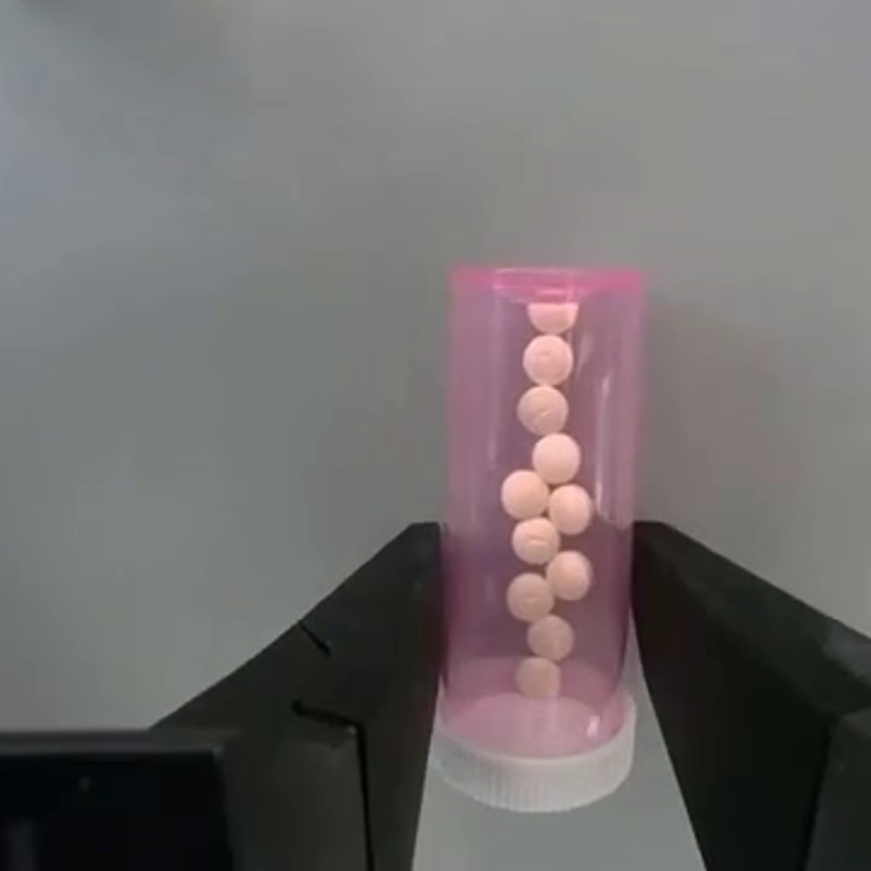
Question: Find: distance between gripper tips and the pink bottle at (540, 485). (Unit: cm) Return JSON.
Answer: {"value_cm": 2}

